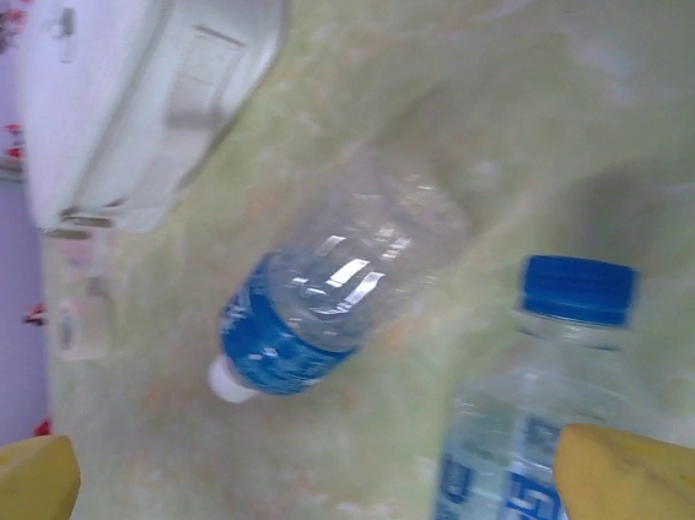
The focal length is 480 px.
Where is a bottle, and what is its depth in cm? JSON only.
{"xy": [565, 373], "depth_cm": 14.3}
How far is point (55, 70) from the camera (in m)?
0.359
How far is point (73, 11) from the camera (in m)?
0.336
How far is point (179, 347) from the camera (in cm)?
39.3
